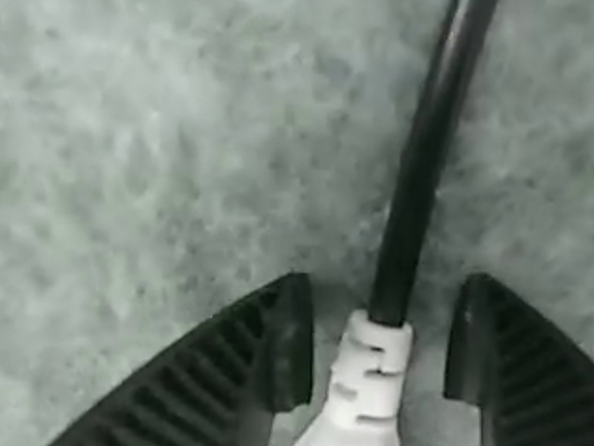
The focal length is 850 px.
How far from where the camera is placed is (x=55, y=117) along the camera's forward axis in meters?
0.115

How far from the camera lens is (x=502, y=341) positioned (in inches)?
4.18

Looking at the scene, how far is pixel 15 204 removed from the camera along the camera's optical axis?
121 mm

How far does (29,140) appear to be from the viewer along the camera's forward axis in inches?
4.61

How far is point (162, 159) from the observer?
11.6 cm

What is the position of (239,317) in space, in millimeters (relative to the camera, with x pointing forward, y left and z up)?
(113, 7, -12)

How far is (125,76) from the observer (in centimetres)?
11.2

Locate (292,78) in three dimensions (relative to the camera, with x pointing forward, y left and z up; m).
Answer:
(0.110, 0.001, 0.019)

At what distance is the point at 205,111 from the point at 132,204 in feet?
0.056

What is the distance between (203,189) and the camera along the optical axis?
0.118 m

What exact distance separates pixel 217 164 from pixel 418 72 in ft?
0.098

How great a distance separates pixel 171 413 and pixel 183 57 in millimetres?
44

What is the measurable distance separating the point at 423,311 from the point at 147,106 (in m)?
0.048

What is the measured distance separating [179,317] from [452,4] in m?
0.059

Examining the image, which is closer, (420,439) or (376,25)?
(376,25)

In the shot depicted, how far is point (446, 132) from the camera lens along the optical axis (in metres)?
0.107

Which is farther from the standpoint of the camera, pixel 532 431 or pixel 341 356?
pixel 341 356

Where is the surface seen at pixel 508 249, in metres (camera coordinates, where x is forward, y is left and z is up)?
(0.118, -0.030, -0.004)

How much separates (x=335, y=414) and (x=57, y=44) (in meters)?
0.063

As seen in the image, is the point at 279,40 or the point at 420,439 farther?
the point at 420,439

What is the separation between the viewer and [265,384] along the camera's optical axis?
109mm
